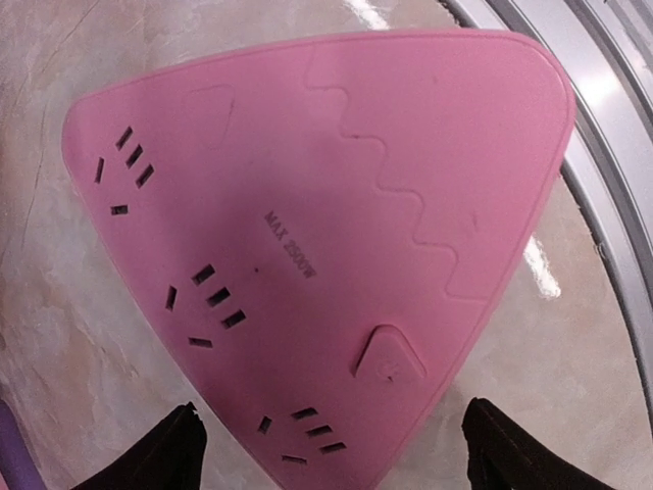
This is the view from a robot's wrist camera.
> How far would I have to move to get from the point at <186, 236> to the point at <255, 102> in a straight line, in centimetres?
distance from the point at <186, 236> to the point at <255, 102> is roughly 3.4 centimetres
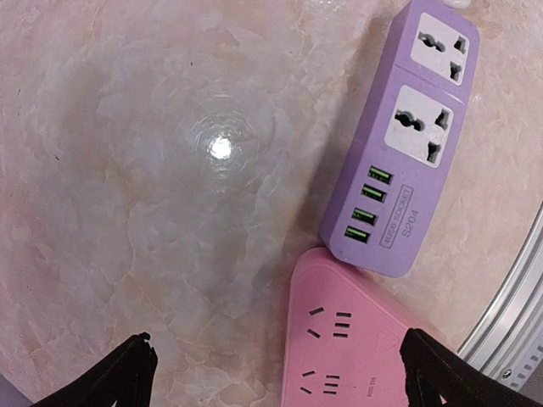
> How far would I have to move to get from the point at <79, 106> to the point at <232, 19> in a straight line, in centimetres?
distance from the point at <79, 106> to the point at <232, 19> is roughly 11.6 centimetres
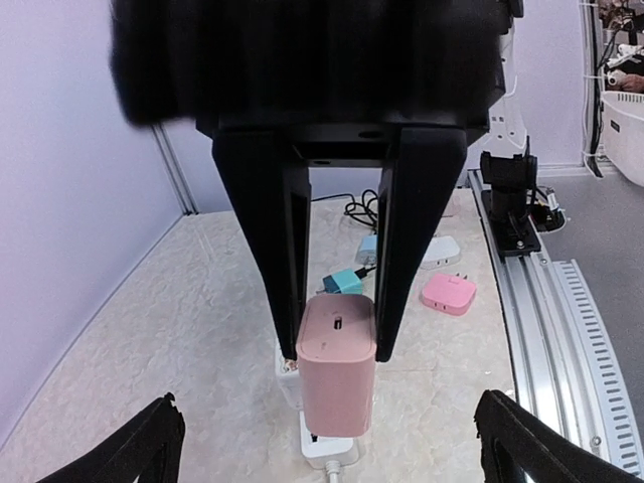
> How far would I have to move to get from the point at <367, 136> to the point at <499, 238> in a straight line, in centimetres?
distance from the point at <367, 136> to the point at <499, 238> is roughly 49.3 centimetres
